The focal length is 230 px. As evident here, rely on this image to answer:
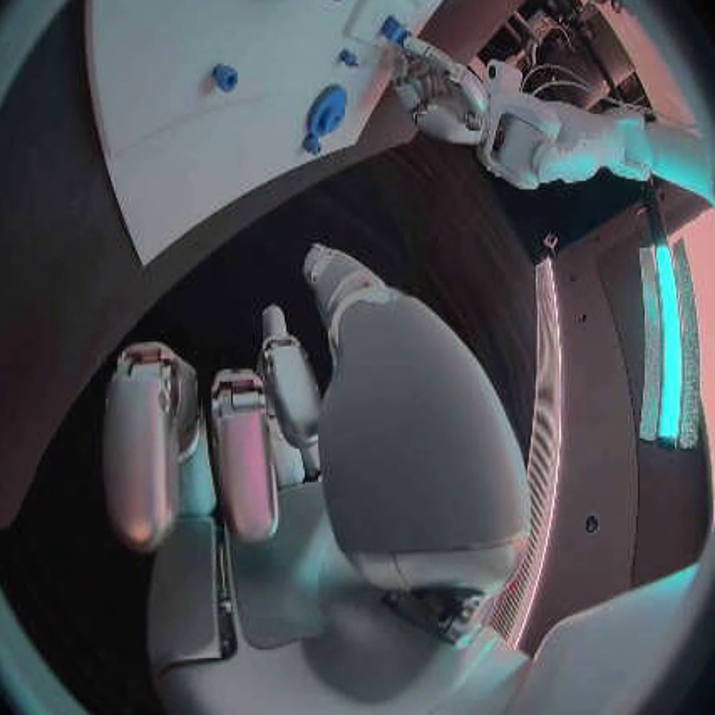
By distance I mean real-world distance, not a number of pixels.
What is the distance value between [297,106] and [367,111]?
0.181 meters

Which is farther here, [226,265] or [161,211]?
[226,265]

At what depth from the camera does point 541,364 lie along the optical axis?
149.1 cm

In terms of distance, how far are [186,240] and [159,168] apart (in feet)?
0.362

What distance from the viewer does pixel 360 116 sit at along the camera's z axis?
0.288m

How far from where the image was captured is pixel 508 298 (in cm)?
139.1

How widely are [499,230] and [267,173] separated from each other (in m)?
2.100

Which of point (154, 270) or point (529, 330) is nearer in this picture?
point (154, 270)

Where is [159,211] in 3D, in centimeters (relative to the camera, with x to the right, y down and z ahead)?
(-16.5, -9.8, 12.8)

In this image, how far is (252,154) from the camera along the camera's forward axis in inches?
7.14

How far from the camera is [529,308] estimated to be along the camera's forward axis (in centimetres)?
163.8

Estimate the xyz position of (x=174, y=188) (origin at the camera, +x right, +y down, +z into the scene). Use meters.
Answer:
(-0.149, -0.112, 0.127)

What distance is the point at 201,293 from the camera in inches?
9.96

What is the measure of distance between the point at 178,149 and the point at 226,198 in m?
0.099

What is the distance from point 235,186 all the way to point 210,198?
0.034 meters

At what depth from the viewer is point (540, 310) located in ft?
5.886

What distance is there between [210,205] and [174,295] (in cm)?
11.2

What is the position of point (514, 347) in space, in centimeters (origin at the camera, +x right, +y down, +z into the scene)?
(104.0, -4.5, 129.8)

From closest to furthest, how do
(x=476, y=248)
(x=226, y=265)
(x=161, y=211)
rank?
1. (x=161, y=211)
2. (x=226, y=265)
3. (x=476, y=248)

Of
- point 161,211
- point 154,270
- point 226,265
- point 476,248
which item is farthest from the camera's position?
point 476,248

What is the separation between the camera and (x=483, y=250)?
4.360 ft

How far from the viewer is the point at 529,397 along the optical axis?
1.321 meters
